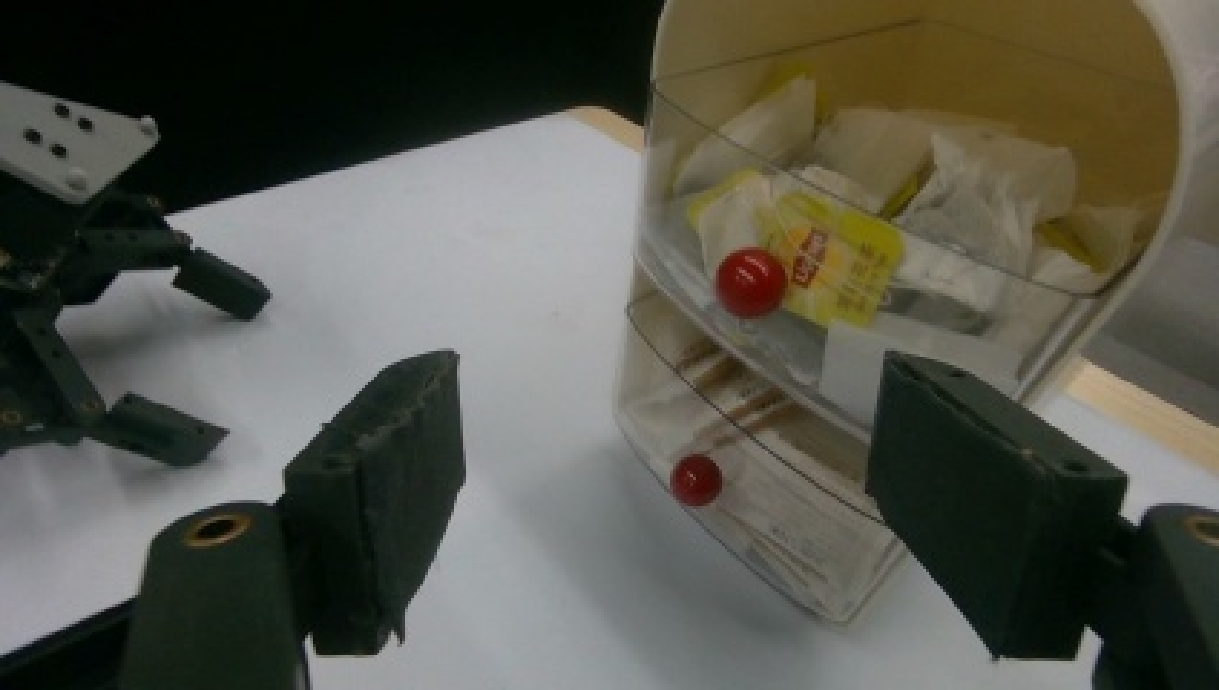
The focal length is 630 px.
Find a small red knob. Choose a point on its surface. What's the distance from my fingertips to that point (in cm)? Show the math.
Where the fingertips would meet: at (657, 381), depth ≈ 11.2 cm
Small red knob: at (697, 481), depth ≈ 20.4 cm
Ahead = object depth - fingertip depth = 20.4 - 11.2 = 9.2 cm
Right of the fingertips ≈ 2.0 cm
Down from the fingertips ≈ 3.8 cm
Straight-line distance = sqrt(ahead^2 + right^2 + down^2) = sqrt(9.2^2 + 2.0^2 + 3.8^2) = 10.2 cm
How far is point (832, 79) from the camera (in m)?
0.224
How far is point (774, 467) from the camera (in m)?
0.198
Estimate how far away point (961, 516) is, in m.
0.076
